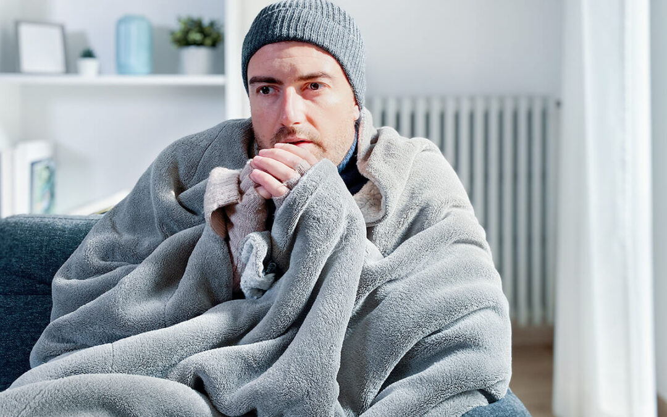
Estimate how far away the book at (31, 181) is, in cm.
267.0
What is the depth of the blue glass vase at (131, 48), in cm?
269.9
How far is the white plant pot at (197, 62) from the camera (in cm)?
273.0
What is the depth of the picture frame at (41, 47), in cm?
275.6
